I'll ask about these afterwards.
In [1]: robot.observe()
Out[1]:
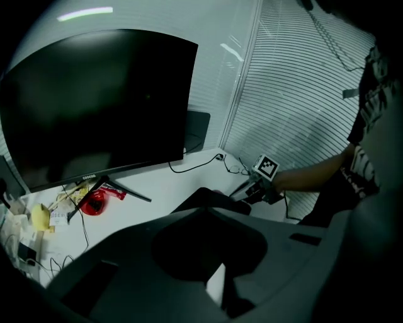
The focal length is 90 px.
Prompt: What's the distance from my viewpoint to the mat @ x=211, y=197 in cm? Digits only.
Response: 35.3

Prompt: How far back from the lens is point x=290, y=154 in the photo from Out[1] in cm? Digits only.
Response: 43.1

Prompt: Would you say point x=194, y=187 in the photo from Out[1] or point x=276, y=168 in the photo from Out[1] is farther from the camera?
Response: point x=194, y=187 in the photo from Out[1]

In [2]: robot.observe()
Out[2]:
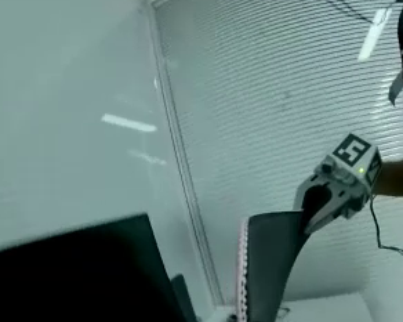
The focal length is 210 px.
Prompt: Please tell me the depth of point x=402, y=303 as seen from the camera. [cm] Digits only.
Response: 46.9

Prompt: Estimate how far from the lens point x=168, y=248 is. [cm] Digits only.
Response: 68.5

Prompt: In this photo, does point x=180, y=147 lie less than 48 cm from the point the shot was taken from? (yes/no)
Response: no

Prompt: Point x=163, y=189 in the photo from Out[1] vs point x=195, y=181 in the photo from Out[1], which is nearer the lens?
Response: point x=163, y=189 in the photo from Out[1]

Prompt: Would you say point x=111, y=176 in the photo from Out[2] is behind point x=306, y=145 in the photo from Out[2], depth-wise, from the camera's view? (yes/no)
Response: no

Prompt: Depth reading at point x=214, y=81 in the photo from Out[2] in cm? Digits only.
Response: 90.7

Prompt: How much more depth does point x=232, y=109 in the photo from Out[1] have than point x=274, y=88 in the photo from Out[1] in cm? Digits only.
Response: 23.1

